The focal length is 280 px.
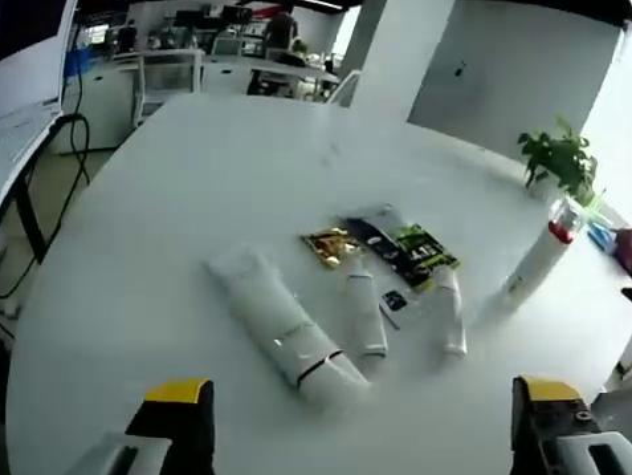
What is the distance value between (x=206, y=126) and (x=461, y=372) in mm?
681

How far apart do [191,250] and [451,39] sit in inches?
163.02

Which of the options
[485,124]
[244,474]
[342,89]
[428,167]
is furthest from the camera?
[485,124]

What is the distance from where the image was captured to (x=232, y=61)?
2.121 metres

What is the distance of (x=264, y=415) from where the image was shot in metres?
0.170

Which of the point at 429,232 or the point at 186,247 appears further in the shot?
the point at 429,232

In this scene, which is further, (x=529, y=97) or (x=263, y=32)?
(x=263, y=32)

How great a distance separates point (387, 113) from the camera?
2.830 m

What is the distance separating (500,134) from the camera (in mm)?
2338

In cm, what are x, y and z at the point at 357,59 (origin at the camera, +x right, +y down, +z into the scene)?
(35.1, -188.9, 251.4)

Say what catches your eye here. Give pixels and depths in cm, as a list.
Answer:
- red collar (561, 231): 24.0 cm
- slim tube (448, 315): 24.6 cm
- large white tube (281, 328): 20.8 cm
- potted plant (562, 162): 69.4 cm
- smaller white tube (362, 316): 22.8 cm

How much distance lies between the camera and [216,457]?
138mm

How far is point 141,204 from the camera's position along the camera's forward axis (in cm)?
33.1

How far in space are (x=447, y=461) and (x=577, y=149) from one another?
3.702ft

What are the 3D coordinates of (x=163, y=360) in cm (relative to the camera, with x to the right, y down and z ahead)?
(-12.7, 9.3, 18.6)

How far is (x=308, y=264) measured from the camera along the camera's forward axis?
0.306m

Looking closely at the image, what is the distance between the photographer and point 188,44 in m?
3.521

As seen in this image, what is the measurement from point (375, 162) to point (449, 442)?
1.828 ft
